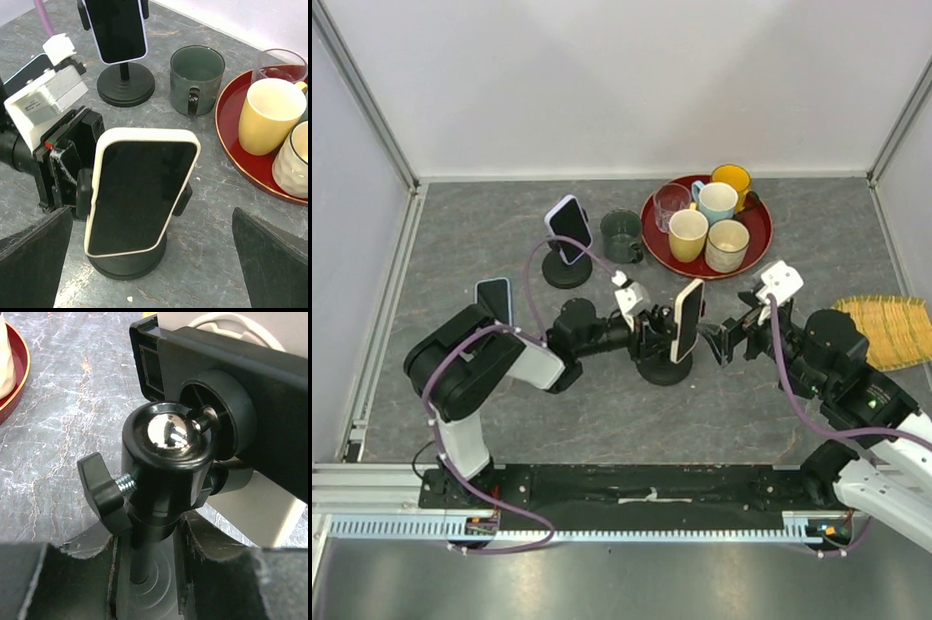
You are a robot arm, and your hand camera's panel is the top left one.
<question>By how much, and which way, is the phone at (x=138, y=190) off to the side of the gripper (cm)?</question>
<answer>left by 1.1 cm</answer>
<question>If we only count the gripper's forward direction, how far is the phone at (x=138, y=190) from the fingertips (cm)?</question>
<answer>about 5.9 cm</answer>
